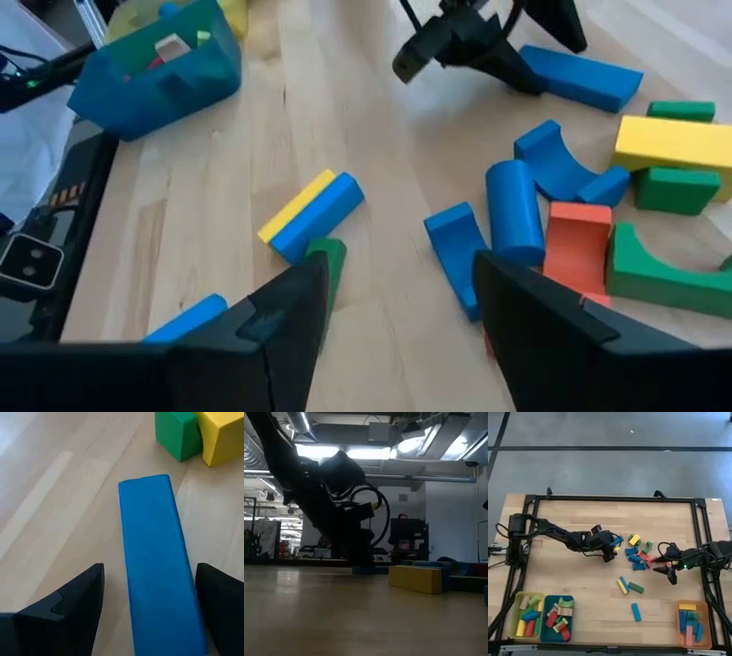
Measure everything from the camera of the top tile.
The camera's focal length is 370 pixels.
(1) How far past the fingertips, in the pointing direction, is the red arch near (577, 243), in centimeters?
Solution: 8.7 centimeters.
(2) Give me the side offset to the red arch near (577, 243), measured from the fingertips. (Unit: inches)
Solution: 4.2 inches right.
